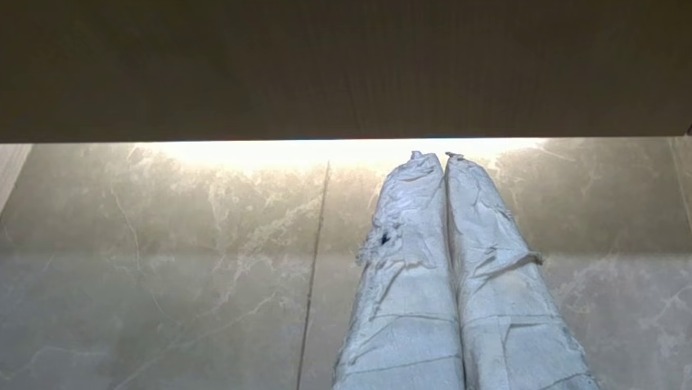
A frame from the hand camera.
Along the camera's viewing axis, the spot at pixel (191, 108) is 632 mm out.
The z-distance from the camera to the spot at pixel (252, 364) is 743 mm.
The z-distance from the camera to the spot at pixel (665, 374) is 637 mm.
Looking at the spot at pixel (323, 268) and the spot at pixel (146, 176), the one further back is the spot at pixel (146, 176).
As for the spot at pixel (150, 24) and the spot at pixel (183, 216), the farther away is the spot at pixel (183, 216).
